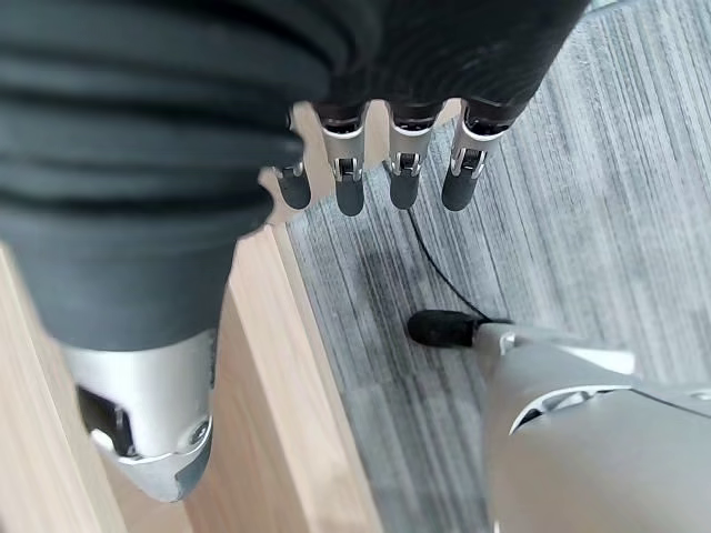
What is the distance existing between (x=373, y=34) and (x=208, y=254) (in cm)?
4.6

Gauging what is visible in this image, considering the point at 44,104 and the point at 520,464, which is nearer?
the point at 44,104

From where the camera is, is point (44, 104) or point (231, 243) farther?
point (231, 243)

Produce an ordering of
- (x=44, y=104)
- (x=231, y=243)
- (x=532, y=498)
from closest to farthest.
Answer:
(x=44, y=104)
(x=231, y=243)
(x=532, y=498)

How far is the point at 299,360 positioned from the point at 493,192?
43.7cm

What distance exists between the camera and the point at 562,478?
0.180m

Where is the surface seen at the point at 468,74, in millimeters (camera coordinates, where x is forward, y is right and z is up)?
(75, 28, 44)

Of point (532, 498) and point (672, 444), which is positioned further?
point (532, 498)

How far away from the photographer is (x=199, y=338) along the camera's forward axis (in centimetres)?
6.6

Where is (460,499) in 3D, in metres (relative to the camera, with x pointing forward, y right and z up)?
(0.649, 0.228, -0.399)

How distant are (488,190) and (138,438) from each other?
0.631m

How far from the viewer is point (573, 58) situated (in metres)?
0.547

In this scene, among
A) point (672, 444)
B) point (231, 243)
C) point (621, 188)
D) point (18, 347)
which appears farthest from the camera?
point (621, 188)

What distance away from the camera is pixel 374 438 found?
67.4cm

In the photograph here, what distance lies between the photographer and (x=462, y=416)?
63.5cm

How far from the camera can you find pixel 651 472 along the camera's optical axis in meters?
0.154

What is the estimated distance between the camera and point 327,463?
2.029ft

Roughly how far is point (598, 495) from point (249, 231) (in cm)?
19.6

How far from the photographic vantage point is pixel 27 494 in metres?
0.254

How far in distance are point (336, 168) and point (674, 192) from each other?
648mm

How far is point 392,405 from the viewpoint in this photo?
26.05 inches

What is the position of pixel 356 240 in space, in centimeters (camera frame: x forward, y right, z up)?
(64.8, 3.5, 7.9)

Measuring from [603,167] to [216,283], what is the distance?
2.249 ft
